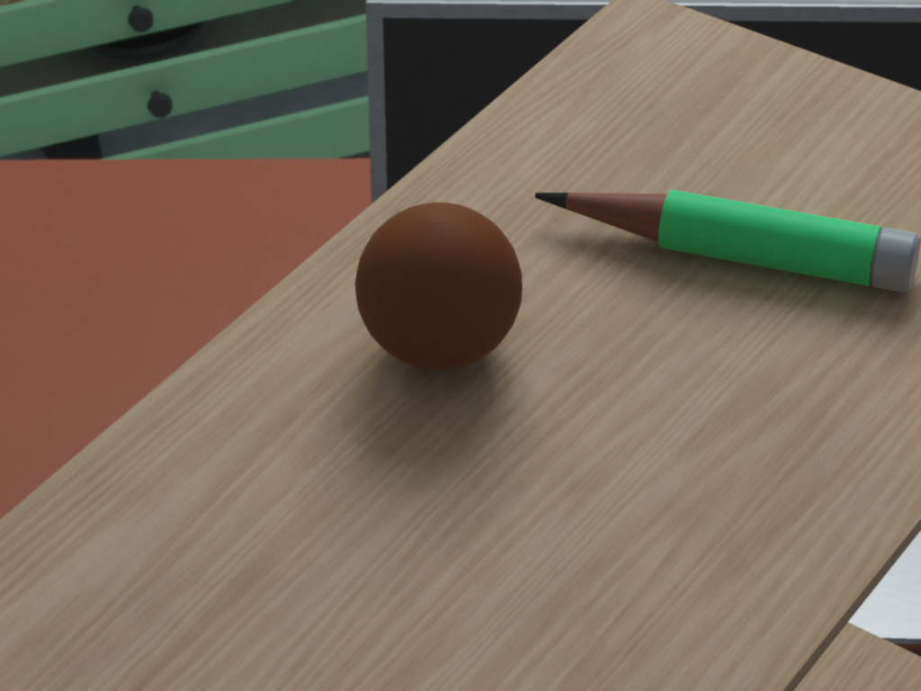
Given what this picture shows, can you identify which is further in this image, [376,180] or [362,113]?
[362,113]

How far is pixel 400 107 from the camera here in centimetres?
127.5

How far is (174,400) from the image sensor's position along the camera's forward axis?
60.7 cm

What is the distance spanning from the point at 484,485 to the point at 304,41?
80.46 inches

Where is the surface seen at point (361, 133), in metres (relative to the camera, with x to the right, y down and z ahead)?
(-0.111, -0.237, 2.644)

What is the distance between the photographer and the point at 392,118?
127.8cm

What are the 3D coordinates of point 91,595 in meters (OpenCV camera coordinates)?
(-0.087, 0.059, 0.558)

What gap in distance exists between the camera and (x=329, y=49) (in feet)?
8.531

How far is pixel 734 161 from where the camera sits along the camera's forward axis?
67.2cm

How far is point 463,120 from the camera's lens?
127.5 cm

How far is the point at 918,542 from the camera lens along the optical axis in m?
1.194

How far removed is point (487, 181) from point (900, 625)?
0.558 metres

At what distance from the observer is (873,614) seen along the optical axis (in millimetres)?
1160

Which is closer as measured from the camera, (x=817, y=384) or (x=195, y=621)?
(x=195, y=621)

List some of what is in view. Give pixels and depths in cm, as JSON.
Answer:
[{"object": "marker", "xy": [756, 235], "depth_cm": 62.6}]

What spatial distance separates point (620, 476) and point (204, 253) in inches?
33.71

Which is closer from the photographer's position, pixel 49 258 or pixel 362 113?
pixel 49 258

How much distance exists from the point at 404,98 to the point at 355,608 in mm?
748
